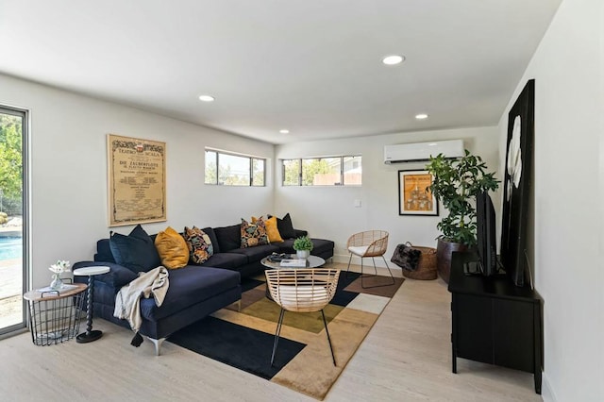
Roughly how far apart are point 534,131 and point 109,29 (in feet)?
10.1

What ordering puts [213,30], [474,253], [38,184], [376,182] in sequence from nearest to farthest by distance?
[213,30], [38,184], [474,253], [376,182]

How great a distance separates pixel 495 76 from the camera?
2.83m

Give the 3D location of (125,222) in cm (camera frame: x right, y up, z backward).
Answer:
(-217, -26, -374)

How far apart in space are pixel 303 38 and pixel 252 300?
302 centimetres

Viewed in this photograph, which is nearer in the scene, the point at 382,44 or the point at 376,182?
the point at 382,44

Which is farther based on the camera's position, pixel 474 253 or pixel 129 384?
pixel 474 253

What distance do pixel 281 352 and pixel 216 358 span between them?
54 centimetres

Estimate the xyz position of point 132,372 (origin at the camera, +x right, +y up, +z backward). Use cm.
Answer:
(-129, -130, -231)

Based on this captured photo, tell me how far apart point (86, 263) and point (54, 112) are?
5.19 ft

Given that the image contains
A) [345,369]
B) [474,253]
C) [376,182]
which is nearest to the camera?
[345,369]

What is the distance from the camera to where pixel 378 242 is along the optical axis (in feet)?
15.4

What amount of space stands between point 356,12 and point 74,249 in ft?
11.5

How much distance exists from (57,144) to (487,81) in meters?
4.35

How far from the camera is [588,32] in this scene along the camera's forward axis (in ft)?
4.61

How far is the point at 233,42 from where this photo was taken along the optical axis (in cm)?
217

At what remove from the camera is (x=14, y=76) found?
281cm

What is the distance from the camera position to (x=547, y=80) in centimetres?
201

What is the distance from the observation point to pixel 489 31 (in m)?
2.04

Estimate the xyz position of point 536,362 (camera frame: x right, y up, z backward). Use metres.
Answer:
(1.58, -1.09, -2.06)

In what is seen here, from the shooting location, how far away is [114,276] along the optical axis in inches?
111

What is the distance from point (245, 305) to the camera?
145 inches

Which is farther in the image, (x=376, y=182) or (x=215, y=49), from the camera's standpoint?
(x=376, y=182)
